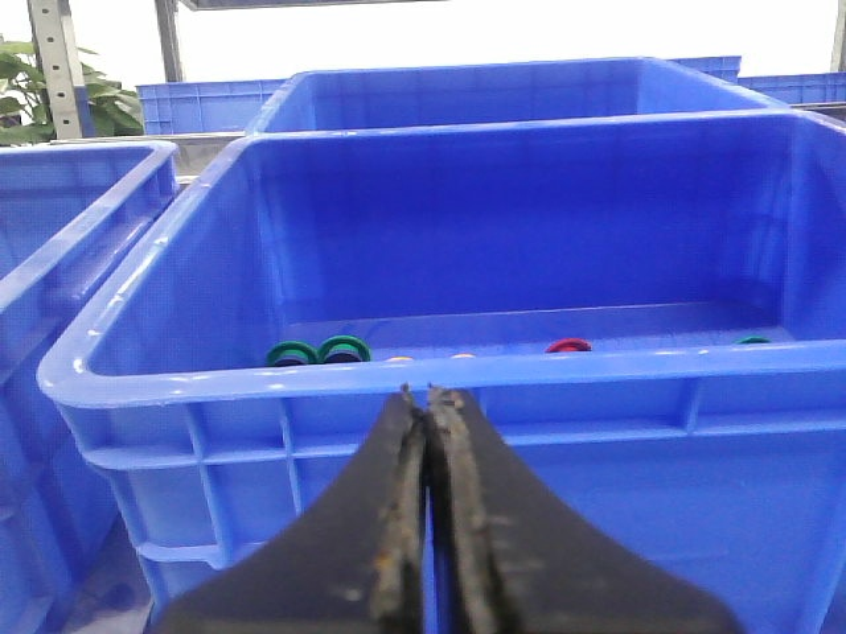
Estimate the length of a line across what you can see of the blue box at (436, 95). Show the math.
Real span ≈ 43.2 cm
Endpoints: (266, 103), (727, 83)
Span in the image = √((727 - 266)² + (103 - 83)²) = 461 px
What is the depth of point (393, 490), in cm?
8.3
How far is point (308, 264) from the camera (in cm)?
52.3
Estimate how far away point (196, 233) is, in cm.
34.4
